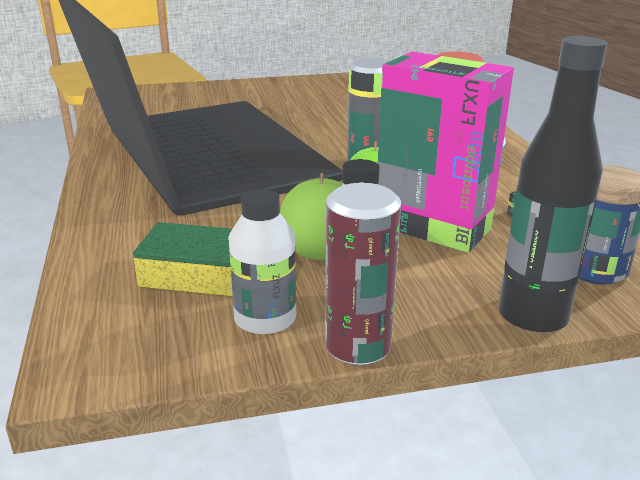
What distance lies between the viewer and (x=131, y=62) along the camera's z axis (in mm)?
2375

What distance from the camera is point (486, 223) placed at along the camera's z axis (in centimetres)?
70.5

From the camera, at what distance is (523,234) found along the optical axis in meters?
0.540

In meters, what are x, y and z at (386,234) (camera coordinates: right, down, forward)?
(0.046, -0.004, 0.476)

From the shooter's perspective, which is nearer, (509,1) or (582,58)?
(582,58)

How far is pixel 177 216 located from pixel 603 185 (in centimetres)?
43.0

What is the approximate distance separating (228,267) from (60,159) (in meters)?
2.440

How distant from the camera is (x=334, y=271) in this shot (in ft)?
1.628

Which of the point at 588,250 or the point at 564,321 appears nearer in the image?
the point at 564,321

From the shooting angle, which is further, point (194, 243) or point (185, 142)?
point (185, 142)

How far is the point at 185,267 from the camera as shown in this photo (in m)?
0.604

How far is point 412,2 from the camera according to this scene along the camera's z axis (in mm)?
3870

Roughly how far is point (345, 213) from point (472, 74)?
0.764 ft

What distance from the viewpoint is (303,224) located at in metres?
0.626

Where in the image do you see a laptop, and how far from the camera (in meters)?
[191, 138], 0.920 meters

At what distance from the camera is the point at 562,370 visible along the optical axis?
5.453 feet

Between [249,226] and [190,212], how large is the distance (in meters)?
0.240

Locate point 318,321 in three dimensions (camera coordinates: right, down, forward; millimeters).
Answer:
(-1, 69, 581)
